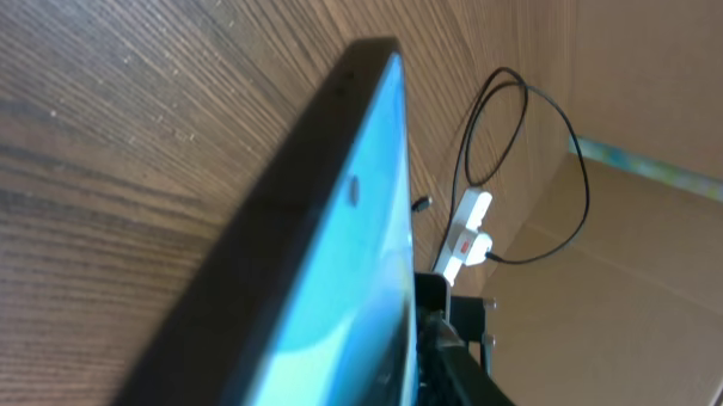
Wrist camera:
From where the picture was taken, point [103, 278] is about 226 millimetres away.
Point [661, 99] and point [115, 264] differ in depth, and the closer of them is point [115, 264].
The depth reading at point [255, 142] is 268 millimetres.
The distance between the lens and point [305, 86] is 280 millimetres.
